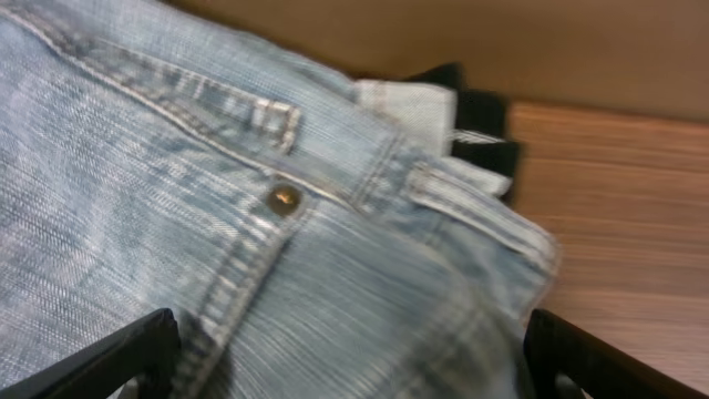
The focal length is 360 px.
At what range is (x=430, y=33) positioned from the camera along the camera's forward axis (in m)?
0.158

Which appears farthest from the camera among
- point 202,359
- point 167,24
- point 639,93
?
point 639,93

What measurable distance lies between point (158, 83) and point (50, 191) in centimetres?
4.8

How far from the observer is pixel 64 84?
11.3 centimetres

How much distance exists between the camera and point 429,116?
0.132 meters

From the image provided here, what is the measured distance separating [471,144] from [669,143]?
13.8cm

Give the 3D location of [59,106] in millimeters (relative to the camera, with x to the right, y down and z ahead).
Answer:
(-94, -30, 113)

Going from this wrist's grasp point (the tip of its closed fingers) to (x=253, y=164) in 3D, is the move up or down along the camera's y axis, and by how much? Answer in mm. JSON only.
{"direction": "up", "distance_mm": 45}

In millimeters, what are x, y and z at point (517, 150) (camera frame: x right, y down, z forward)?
(65, -20, 142)

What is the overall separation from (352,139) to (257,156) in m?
0.030

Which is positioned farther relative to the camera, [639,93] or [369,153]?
[639,93]

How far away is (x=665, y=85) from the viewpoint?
172mm

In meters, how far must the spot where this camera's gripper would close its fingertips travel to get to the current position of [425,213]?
0.041

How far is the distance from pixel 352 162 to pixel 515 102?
128 mm

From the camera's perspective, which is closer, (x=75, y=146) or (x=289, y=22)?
(x=75, y=146)

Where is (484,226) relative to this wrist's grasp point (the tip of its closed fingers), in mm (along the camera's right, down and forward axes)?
(41, -26, 15)

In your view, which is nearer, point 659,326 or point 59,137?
point 59,137

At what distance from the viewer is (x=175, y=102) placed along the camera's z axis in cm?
11.5

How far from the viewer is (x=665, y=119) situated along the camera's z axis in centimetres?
19.8

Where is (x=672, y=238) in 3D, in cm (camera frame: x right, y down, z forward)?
(15.6, 1.9, 17.4)

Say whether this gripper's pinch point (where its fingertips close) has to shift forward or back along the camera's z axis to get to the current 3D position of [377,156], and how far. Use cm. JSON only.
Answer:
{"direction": "forward", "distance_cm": 1.9}

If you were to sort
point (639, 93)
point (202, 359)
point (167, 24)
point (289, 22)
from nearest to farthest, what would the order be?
point (202, 359) → point (167, 24) → point (289, 22) → point (639, 93)

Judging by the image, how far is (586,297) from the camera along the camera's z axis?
0.162 m

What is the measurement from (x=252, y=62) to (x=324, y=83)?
2.6 centimetres

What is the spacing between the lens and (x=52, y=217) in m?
0.112

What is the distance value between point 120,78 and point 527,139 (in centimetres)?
18.3

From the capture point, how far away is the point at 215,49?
0.397ft
